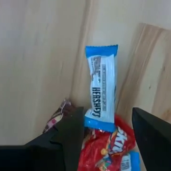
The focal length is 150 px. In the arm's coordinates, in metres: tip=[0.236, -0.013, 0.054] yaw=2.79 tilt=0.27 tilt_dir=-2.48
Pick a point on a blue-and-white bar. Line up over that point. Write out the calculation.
Blue-and-white bar: at (100, 88)
Going straight down, the gripper lands at: (98, 100)
Error right in the image ≈ 0.003 m
Error up in the image ≈ 0.013 m
Image right, in the arm's axes = (cos(yaw), sin(yaw)) = (cos(2.79), sin(2.79)) = (-0.939, 0.344)
Image up, in the arm's axes = (-sin(yaw), cos(yaw)) = (-0.344, -0.939)
Move = error right × image right + error up × image up = 0.003 × (-0.939, 0.344) + 0.013 × (-0.344, -0.939) = (-0.007, -0.011) m
Goal = tip + move = (0.236, -0.013) + (-0.007, -0.011) = (0.229, -0.024) m
Length of the move = √((-0.007)² + (-0.011)²) = 0.013 m
Already lined up (within 0.02 m)? 0.013 < 0.02, so yes
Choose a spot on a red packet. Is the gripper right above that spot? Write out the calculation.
Red packet: at (105, 149)
Going straight down, the gripper lands at: (98, 100)
Error right in the image ≈ 0.006 m
Error up in the image ≈ -0.051 m
Image right, in the arm's axes = (cos(yaw), sin(yaw)) = (cos(2.79), sin(2.79)) = (-0.939, 0.344)
Image up, in the arm's axes = (-sin(yaw), cos(yaw)) = (-0.344, -0.939)
Move = error right × image right + error up × image up = 0.006 × (-0.939, 0.344) + (-0.051) × (-0.344, -0.939) = (0.012, 0.050) m
Goal = tip + move = (0.236, -0.013) + (0.012, 0.050) = (0.248, 0.037) m
Length of the move = √(0.012² + 0.050²) = 0.051 m
Lined up (within 0.02 m)? 0.051 ≥ 0.02, so no
